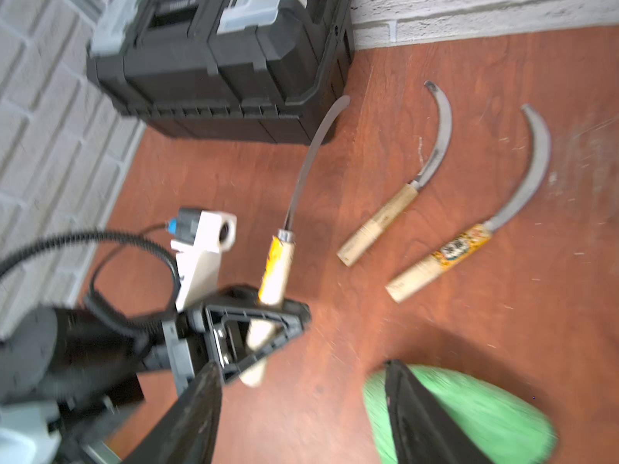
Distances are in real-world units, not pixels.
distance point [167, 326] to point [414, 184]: 12 inches
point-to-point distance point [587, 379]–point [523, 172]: 8 inches
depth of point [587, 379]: 10 inches
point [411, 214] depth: 14 inches
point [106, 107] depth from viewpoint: 24 inches
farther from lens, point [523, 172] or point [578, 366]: point [523, 172]
